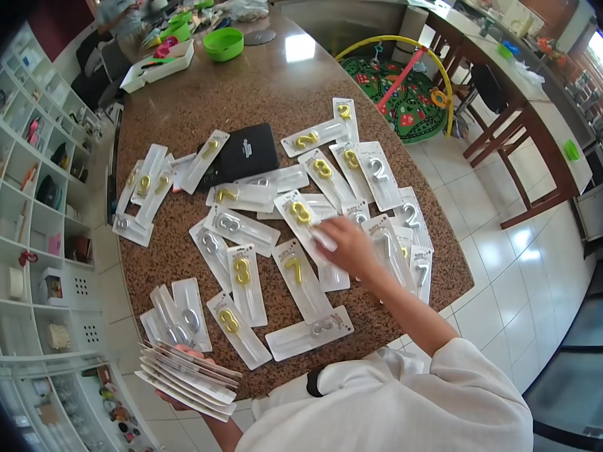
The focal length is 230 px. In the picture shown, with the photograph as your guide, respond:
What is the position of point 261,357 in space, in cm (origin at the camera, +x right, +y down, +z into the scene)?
(-8.0, 25.4, 39.4)

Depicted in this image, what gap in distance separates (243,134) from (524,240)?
6.984ft

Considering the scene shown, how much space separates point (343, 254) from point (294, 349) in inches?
8.19

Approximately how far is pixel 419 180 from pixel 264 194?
0.359 metres

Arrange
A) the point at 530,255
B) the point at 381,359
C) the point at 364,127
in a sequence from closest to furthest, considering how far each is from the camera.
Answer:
1. the point at 381,359
2. the point at 364,127
3. the point at 530,255

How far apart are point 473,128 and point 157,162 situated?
7.472 ft

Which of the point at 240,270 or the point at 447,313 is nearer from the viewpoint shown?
the point at 240,270

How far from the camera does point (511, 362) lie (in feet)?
3.159

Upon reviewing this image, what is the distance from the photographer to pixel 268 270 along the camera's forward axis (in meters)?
0.448

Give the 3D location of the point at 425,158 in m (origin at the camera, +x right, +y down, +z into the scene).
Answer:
(0.913, -0.507, 1.502)

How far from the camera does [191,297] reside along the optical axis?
0.433 metres

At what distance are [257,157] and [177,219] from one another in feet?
0.766

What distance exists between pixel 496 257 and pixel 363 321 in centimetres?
161.4

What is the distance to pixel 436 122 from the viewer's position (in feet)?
4.363

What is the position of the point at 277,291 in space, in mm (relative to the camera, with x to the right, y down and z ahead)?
(-47, 126, 434)

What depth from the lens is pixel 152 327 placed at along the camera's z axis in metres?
0.411

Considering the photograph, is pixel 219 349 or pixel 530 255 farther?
pixel 530 255

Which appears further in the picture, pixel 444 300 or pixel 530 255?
pixel 530 255

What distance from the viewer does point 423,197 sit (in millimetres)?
481

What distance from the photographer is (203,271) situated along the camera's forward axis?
451 millimetres

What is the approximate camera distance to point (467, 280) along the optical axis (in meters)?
0.424

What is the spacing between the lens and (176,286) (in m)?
0.440

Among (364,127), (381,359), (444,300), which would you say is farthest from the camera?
(364,127)
